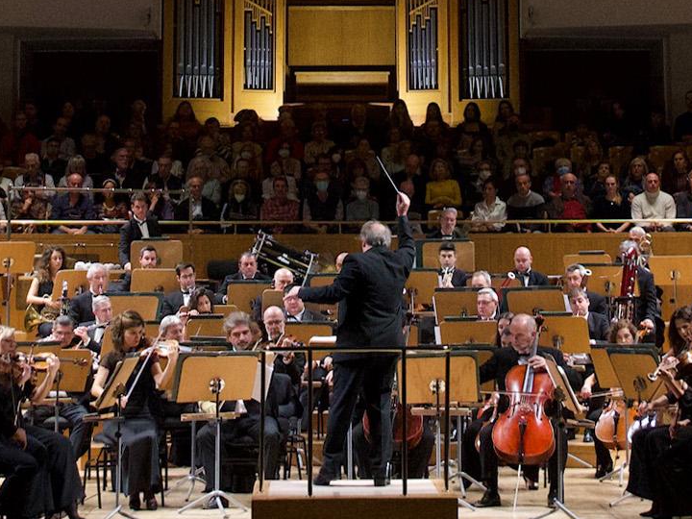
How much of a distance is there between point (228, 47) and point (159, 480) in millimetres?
8986

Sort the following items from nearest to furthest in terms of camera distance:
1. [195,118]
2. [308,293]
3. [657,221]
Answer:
[308,293]
[657,221]
[195,118]

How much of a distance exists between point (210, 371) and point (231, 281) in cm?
330

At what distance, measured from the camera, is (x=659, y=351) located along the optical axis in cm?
871

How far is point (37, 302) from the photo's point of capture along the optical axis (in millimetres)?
10752

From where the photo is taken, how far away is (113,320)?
28.1 feet

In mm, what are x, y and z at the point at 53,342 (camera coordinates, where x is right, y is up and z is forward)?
(-1713, -487, 8664)

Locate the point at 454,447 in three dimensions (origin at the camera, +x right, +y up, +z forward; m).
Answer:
(0.64, -1.11, 8.73)

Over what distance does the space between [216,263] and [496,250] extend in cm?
242

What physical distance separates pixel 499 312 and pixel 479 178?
13.5ft

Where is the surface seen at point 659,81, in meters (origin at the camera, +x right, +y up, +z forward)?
(3.65, 2.07, 17.08)

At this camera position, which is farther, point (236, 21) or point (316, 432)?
point (236, 21)

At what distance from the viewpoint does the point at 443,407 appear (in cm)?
733

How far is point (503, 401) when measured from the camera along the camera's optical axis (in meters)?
7.89

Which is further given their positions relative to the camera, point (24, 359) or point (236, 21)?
point (236, 21)

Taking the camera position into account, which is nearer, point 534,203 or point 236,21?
point 534,203

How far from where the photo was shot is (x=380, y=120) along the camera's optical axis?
586 inches

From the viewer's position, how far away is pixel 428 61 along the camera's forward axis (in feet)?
54.2

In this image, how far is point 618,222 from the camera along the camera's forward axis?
12672mm

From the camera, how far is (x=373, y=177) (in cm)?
1358

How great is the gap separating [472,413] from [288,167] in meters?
6.00

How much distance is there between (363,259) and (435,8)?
10.1 m

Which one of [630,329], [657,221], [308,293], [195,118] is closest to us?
[308,293]
